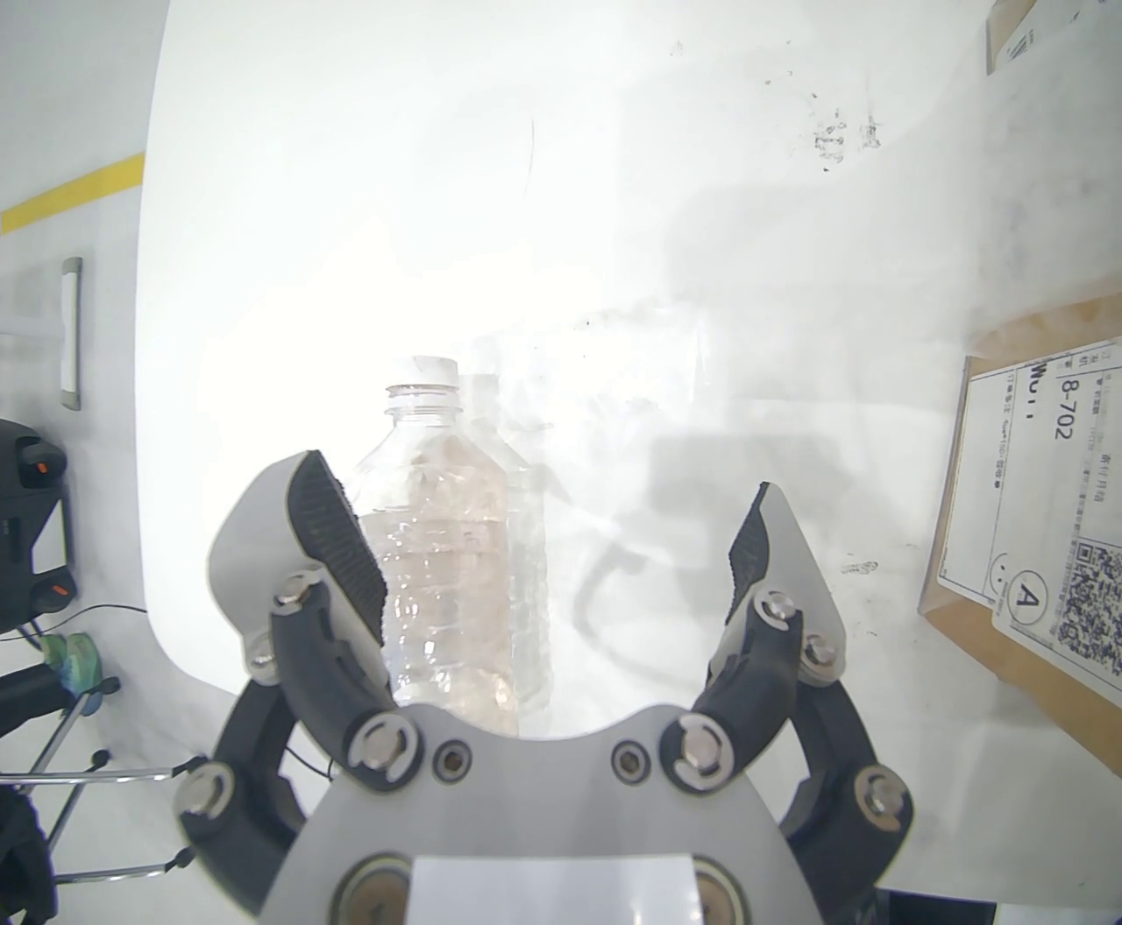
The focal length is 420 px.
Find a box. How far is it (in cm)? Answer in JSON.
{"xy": [979, 634], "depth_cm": 12.5}
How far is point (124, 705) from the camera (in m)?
1.364
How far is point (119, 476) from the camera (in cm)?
121.0
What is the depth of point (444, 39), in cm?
18.8
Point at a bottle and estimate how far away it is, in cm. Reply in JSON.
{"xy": [531, 669], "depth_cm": 20.4}
